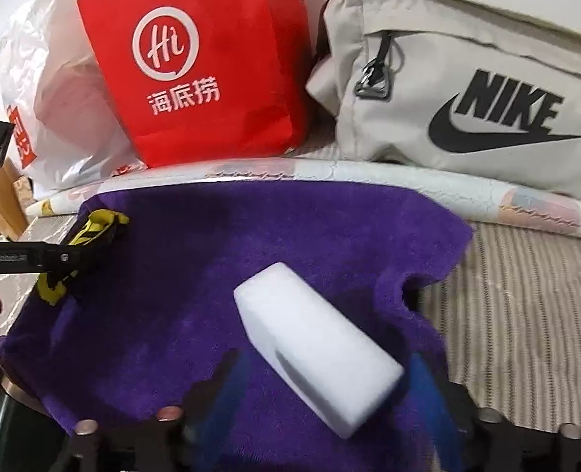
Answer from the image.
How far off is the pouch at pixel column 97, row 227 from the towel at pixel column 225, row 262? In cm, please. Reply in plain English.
distance from the towel at pixel column 225, row 262 to the pouch at pixel column 97, row 227 is roughly 13.6 cm
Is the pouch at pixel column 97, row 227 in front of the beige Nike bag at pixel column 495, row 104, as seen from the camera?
no
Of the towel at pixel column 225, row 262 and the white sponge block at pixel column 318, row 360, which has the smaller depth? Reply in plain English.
Between the towel at pixel column 225, row 262 and the white sponge block at pixel column 318, row 360, the one that comes first in depth is the white sponge block.
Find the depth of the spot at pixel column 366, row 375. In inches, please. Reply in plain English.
From where the picture was taken, the spot at pixel column 366, row 375 is about 4.0 in away.
